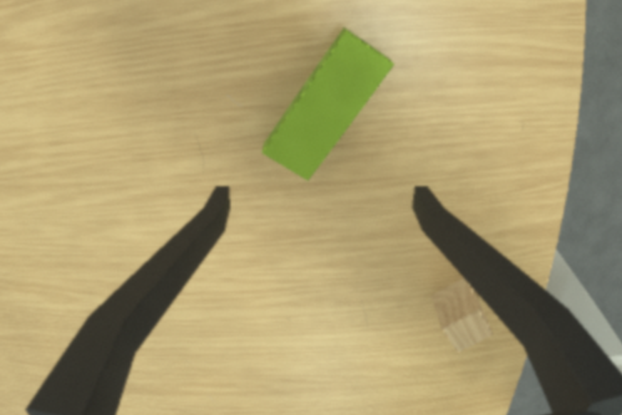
The up/down offset of the point at (208, 368) from the tool axis, in the gripper's own frame, is 24 centimeters down.
In my own camera frame, to point at the point at (79, 22) I have to go up.
The hand-frame displacement from the fingertips to the block at (326, 104) is 1 centimeter to the right, 0 centimeters up and 10 centimeters forward.
The camera sees the point at (208, 368) at a depth of 37 centimeters.
